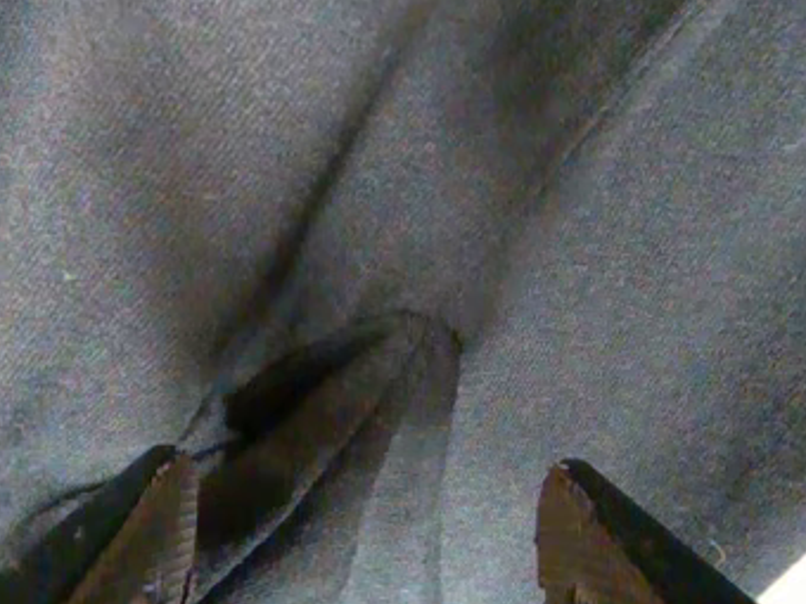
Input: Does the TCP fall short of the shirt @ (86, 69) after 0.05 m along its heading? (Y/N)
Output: N
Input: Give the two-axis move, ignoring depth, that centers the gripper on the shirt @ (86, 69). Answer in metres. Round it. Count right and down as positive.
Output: -0.04, -0.04
